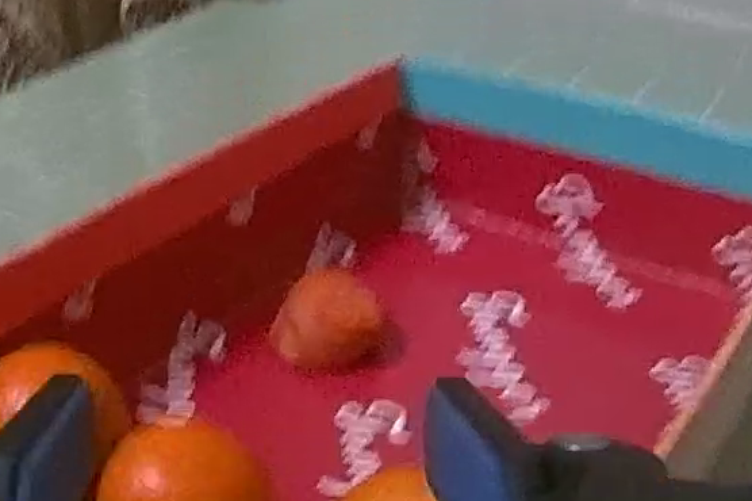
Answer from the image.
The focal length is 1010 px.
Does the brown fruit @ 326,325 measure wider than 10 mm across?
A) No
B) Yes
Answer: B
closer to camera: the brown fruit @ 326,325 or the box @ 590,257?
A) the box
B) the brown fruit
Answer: B
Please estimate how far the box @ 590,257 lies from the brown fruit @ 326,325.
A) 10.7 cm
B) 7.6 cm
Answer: A
